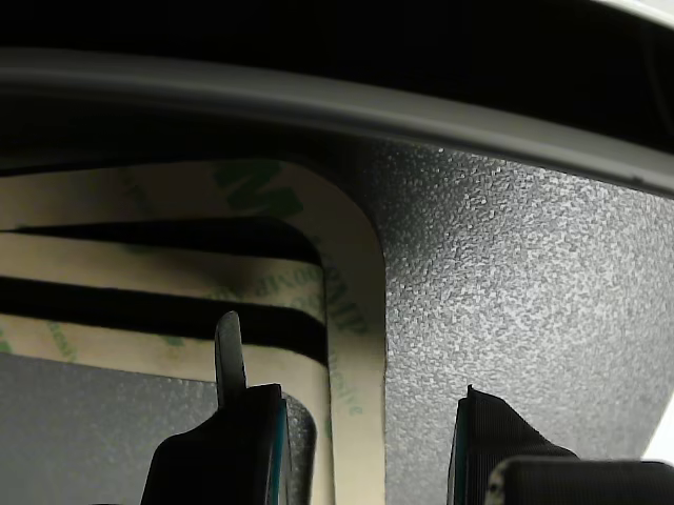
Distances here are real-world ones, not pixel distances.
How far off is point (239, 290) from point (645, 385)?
102 millimetres

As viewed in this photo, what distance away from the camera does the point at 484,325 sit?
15.8cm

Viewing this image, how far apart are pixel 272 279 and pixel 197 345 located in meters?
0.02

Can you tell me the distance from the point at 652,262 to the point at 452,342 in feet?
0.17

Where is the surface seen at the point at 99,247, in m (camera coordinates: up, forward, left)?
(0.004, 0.139, 0.050)

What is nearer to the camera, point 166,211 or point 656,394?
point 166,211

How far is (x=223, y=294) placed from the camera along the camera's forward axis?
14.6 cm

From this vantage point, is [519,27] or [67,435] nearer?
[519,27]

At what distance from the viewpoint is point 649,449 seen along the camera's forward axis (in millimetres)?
177

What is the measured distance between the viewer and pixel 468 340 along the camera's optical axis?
16.0 cm

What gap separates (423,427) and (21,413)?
0.338ft

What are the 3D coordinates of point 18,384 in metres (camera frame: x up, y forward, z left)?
(-0.029, 0.162, 0.083)

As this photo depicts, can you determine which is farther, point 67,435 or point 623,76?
point 67,435

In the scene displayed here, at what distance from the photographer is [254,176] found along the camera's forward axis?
11.6 centimetres

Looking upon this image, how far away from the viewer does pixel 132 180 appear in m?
0.12

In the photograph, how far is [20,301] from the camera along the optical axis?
147mm

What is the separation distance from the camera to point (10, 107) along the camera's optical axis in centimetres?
13.3

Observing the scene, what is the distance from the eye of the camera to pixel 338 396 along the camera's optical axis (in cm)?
14.3

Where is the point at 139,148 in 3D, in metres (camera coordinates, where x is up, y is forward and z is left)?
(0.024, 0.139, 0.042)

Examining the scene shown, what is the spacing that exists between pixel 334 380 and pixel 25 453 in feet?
0.31

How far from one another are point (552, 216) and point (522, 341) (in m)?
0.03
